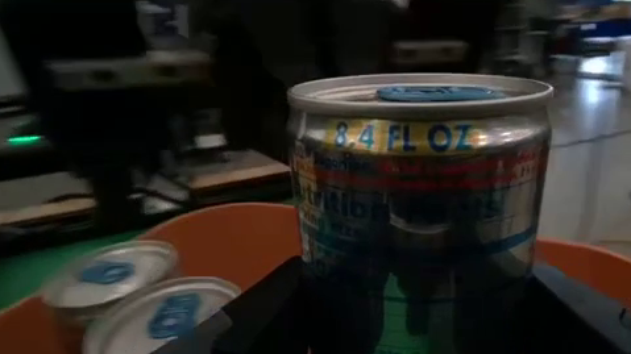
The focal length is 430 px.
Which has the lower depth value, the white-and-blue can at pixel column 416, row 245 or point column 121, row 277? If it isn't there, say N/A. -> The white-and-blue can at pixel column 416, row 245 is closest.
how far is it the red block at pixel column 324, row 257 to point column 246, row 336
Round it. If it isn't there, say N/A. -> N/A
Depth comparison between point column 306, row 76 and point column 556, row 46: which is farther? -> The farther one is point column 556, row 46.
